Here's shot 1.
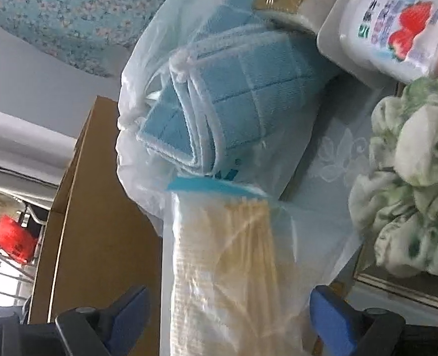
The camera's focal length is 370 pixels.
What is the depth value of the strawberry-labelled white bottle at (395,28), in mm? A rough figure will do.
Roughly 145 mm
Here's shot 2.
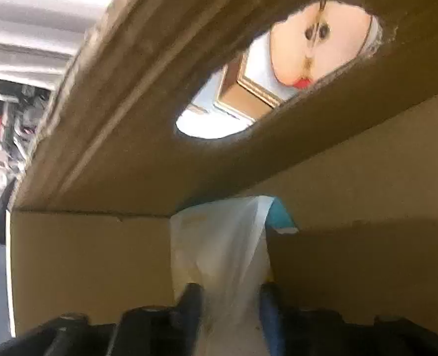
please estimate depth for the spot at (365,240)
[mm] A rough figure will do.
Roughly 134 mm
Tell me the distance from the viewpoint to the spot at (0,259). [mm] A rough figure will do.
Roughly 1701 mm
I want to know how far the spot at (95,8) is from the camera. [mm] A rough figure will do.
Roughly 1064 mm
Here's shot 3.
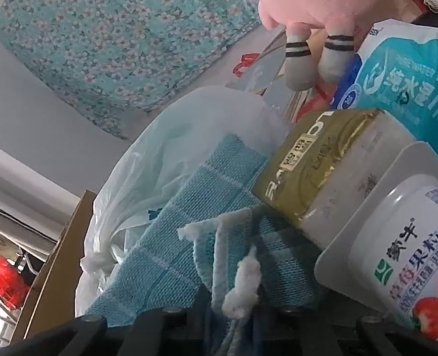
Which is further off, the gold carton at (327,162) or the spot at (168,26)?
The spot at (168,26)
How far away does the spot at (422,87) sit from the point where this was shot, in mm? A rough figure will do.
Roughly 135 mm
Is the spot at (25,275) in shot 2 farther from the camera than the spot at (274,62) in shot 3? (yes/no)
No
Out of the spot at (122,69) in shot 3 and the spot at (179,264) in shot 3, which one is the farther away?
The spot at (122,69) in shot 3
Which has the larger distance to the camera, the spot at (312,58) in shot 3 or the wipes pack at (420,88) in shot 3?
The spot at (312,58) in shot 3
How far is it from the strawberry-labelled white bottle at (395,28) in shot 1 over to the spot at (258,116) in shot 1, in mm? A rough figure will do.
Roughly 96 mm
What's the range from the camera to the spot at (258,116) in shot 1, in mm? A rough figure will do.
Roughly 216 mm
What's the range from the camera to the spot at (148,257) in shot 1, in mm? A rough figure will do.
Roughly 350 mm
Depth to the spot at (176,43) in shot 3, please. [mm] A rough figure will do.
Roughly 1649 mm
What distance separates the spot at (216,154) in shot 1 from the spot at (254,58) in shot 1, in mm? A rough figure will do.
Roughly 60 mm
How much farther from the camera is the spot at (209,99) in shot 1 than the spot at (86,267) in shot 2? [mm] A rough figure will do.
48 mm
